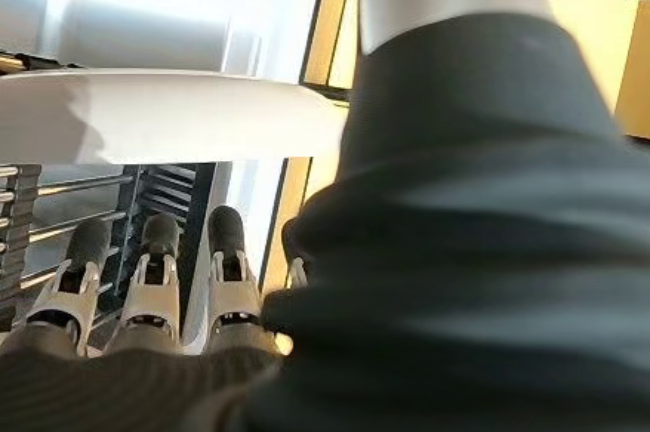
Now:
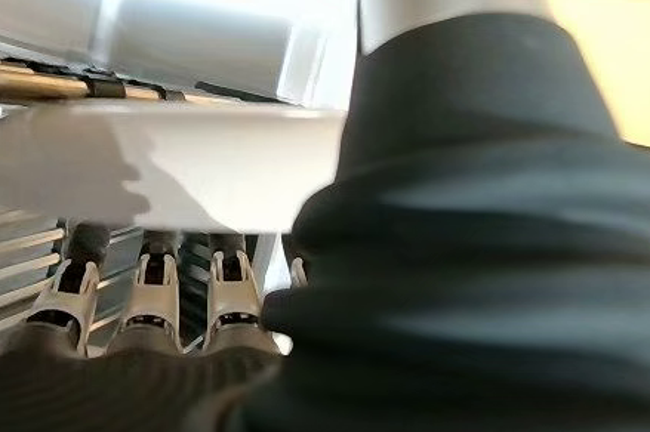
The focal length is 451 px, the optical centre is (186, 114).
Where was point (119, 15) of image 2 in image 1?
[64, 21]
